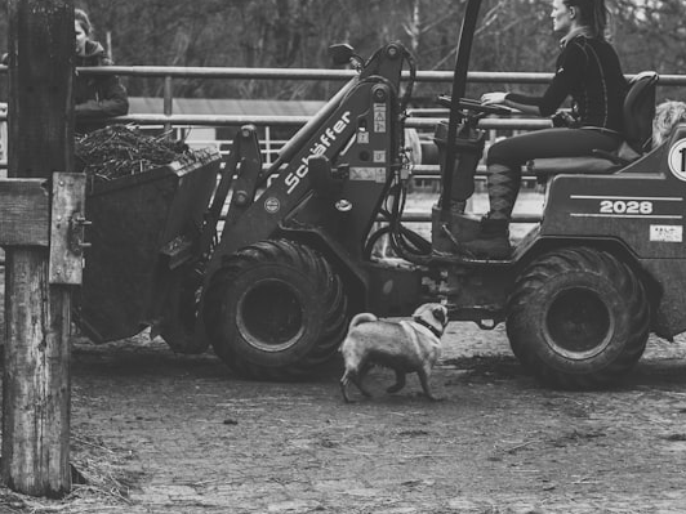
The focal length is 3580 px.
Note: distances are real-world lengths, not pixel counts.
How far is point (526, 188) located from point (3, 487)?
46191mm

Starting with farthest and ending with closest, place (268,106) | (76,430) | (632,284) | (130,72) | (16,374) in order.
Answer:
(268,106) → (130,72) → (632,284) → (76,430) → (16,374)

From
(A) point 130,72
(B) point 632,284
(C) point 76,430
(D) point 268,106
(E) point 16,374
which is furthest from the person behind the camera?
(D) point 268,106

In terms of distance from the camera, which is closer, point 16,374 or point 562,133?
point 16,374

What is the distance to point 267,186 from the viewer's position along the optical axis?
801 inches

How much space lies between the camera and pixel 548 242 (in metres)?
20.3

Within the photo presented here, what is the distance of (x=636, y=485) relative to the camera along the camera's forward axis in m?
15.0

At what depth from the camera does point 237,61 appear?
7698 centimetres

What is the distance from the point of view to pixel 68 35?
14.9m

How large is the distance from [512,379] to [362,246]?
1.16m

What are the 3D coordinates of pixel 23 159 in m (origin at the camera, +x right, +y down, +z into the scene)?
(-1.31, -0.40, 14.74)

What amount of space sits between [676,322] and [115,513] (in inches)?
292

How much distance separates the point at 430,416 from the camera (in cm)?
1802

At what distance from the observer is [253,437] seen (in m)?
16.8

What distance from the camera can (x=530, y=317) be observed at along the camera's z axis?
19.8 m

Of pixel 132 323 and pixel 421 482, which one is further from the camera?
pixel 132 323

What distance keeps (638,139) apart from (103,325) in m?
3.32

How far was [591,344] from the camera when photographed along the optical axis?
20.0m

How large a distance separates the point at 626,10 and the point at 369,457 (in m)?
62.8

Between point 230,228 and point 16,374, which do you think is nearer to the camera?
point 16,374

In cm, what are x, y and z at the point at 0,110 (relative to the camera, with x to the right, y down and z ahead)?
(-302, -130, 3171)

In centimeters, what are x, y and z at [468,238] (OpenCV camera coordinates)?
(73, -10, 2075)

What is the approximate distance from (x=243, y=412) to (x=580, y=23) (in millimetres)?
3607
